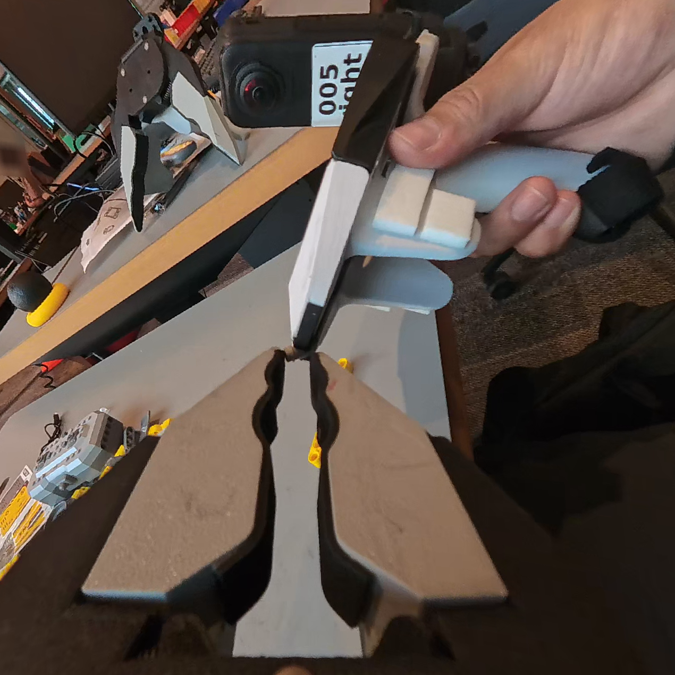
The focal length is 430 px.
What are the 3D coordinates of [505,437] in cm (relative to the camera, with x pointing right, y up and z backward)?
(18.9, -11.9, -50.3)

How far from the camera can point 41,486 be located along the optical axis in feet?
1.173

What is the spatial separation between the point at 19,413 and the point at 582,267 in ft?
4.008

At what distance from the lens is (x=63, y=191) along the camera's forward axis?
0.931 metres

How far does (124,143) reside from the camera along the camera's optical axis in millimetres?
459

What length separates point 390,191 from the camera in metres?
0.165

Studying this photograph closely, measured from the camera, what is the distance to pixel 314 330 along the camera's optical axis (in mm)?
148

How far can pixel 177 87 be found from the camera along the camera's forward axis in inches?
16.35

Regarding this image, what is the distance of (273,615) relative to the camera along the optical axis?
19.0 cm

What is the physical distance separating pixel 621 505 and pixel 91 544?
10.98 inches

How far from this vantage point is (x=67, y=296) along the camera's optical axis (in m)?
0.539

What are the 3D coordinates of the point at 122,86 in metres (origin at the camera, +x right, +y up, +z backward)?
(-0.219, 0.245, -0.446)

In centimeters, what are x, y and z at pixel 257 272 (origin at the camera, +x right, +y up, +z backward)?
(-8.6, 6.3, -44.8)

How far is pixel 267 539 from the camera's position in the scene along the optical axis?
0.070 m

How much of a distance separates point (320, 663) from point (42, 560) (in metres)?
0.047

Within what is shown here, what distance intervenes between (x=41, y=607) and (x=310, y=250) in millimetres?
126
